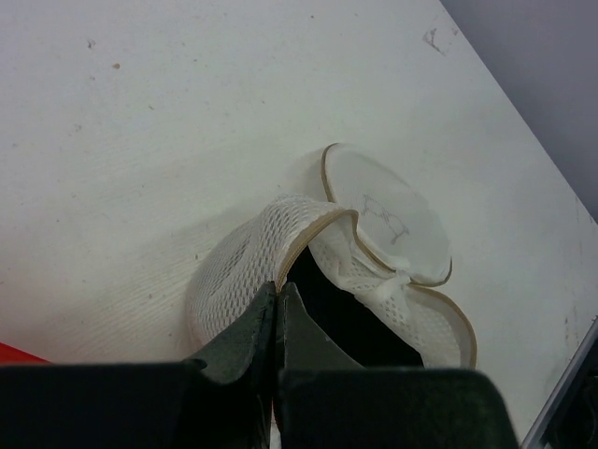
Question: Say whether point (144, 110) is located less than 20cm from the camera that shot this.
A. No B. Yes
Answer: A

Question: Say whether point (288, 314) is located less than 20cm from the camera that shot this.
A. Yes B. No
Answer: A

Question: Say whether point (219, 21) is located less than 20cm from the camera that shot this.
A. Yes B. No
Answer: B

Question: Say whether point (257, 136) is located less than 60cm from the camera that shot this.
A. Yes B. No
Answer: A

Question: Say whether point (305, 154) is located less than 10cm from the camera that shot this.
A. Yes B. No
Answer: B

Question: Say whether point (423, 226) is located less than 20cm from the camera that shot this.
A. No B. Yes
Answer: A

